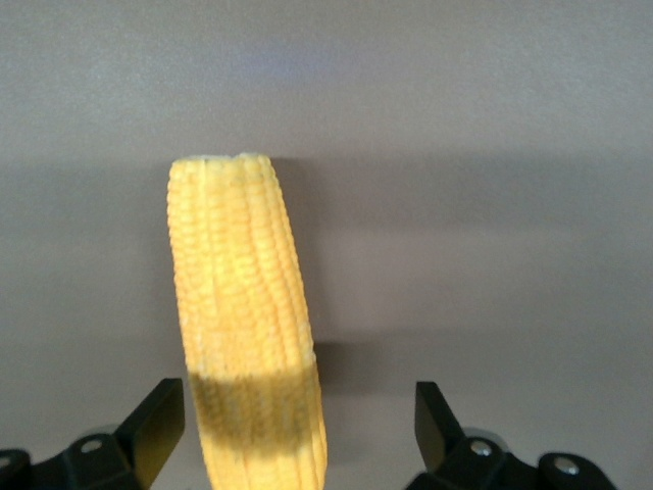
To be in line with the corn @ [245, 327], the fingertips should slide 17 millimeters left.
